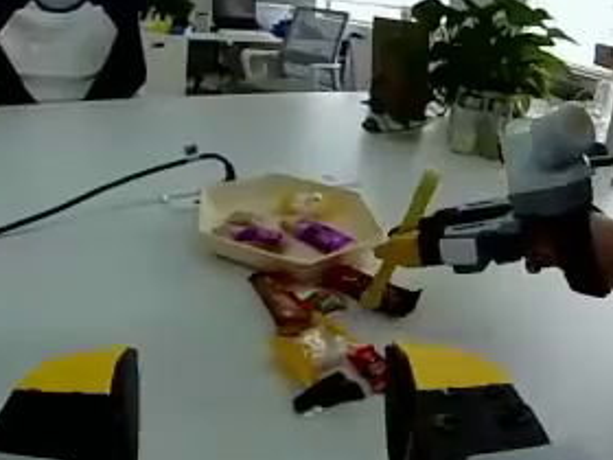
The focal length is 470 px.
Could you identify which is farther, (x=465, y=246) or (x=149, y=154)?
(x=149, y=154)

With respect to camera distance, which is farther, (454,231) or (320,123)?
(320,123)

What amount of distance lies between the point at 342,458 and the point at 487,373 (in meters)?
0.210

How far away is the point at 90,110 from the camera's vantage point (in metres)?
0.905

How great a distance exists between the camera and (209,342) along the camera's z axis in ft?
1.167

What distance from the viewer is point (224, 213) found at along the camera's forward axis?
1.796 feet

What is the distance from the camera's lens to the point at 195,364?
0.332 meters

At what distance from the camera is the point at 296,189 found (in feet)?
1.967

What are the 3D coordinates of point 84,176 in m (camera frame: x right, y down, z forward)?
(-0.316, -0.068, 0.599)

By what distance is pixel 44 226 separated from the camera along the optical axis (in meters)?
0.463

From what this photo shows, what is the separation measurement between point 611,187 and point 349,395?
84.3cm

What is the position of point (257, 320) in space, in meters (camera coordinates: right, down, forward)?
(-0.041, 0.079, 0.390)

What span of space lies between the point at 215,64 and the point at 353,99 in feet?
9.543

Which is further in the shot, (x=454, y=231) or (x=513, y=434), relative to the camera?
(x=454, y=231)

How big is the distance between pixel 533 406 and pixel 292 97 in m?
1.064

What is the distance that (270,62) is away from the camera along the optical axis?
9.593ft

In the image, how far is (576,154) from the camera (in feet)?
0.905

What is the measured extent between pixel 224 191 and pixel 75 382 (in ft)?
1.577

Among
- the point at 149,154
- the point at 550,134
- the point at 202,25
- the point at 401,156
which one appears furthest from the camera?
the point at 202,25

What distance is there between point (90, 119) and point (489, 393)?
941 mm

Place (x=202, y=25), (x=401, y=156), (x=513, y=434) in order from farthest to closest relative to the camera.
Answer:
(x=202, y=25)
(x=401, y=156)
(x=513, y=434)

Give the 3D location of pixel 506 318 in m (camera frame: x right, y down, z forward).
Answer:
(0.200, 0.095, 0.426)

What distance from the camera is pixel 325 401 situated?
1.024 feet
